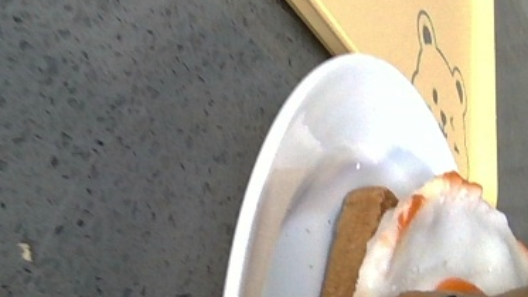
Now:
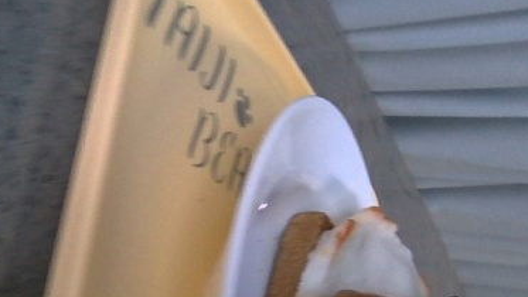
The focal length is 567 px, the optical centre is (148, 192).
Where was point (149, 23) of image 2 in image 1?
out of view
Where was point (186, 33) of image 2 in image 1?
out of view
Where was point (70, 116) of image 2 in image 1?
out of view
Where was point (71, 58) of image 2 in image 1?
out of view
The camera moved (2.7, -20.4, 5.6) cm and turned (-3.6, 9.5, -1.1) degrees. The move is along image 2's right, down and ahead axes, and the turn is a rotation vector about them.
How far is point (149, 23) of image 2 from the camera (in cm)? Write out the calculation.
In image 1: out of view, so can't triangulate
Depth: about 17.3 cm
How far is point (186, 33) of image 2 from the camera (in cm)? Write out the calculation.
In image 1: out of view, so can't triangulate
Depth: about 19.2 cm
